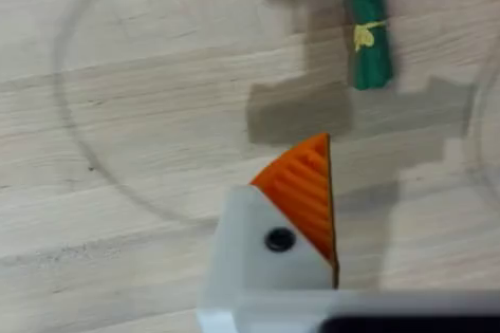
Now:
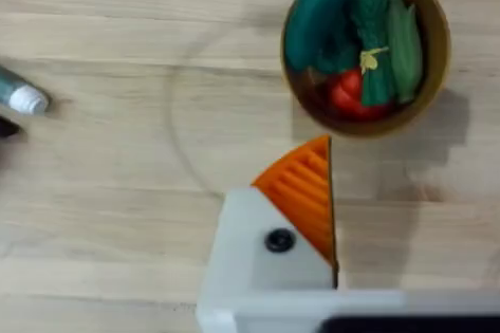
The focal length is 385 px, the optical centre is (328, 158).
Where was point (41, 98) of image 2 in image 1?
out of view
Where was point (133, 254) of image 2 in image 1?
out of view
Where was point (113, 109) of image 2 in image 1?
out of view
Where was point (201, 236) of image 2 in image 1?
[39, 114]
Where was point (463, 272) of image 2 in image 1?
[420, 87]
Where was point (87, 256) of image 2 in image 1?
out of view
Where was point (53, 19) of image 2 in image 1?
out of view
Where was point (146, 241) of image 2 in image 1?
out of view
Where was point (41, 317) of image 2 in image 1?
out of view
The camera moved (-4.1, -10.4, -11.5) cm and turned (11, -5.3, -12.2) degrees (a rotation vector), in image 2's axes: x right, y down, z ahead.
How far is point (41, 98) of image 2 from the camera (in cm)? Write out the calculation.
Same point in image 1: out of view, so can't triangulate
Estimated depth ~ 40.1 cm
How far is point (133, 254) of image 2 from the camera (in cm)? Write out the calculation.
Same point in image 1: out of view, so can't triangulate
Estimated depth ~ 42.3 cm
